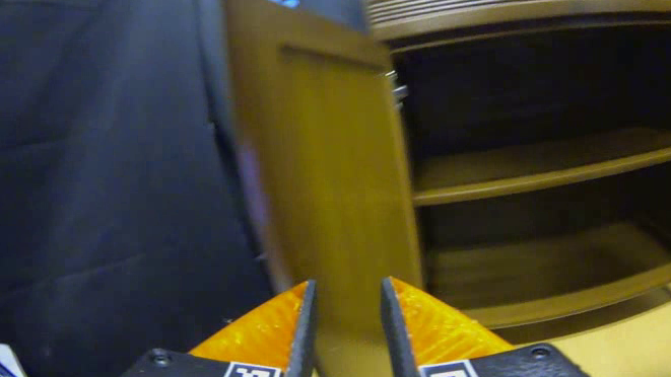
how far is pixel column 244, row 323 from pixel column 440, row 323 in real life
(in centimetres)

7.0 cm

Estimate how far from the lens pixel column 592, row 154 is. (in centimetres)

39.3 cm

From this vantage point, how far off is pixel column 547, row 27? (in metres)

0.277 m

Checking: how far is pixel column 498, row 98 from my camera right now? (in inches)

23.2 in

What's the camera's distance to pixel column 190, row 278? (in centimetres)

73.1 cm

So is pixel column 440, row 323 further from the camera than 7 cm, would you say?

Yep

